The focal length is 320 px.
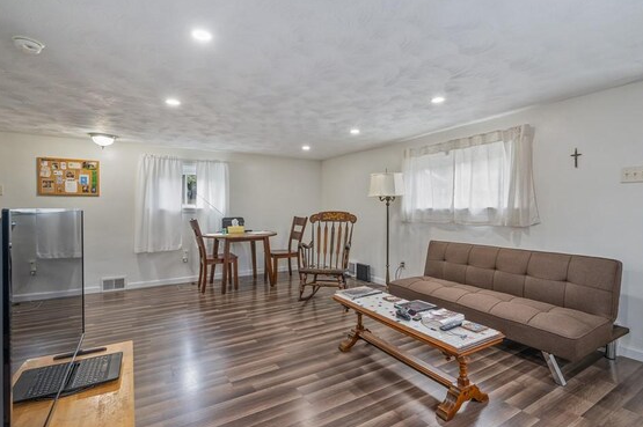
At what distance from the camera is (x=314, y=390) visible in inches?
82.5

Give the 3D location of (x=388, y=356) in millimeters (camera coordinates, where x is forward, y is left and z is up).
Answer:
(2579, -545, -1161)

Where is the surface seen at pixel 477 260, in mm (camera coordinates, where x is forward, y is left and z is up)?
(3311, -1634, -496)

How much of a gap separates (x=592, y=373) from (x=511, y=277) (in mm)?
913

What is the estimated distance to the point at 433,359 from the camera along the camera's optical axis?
2.52m

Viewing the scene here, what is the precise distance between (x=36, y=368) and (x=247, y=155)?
4791mm

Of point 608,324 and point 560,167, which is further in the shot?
point 560,167

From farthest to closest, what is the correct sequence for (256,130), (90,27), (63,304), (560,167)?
(256,130), (560,167), (90,27), (63,304)

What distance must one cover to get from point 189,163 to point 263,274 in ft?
7.35

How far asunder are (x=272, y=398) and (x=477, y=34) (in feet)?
8.13

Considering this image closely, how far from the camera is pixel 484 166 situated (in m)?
3.48

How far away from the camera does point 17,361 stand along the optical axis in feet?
2.91

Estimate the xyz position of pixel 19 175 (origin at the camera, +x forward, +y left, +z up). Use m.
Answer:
(4.15, 3.86, 0.49)

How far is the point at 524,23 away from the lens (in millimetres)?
1678

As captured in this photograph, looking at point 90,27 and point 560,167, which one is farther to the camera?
point 560,167

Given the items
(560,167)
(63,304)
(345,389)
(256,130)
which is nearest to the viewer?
(63,304)

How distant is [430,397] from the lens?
6.63ft

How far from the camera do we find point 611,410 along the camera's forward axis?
1.86 meters

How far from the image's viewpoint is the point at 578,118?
9.14ft

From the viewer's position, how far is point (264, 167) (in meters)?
5.86

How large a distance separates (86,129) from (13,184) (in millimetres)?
1285

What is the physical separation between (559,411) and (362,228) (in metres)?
3.68

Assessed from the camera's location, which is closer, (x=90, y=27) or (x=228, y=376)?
(x=90, y=27)
